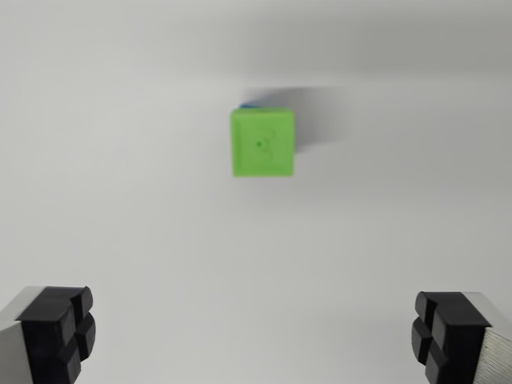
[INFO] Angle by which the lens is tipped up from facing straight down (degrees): 17
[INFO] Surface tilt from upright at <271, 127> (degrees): 88
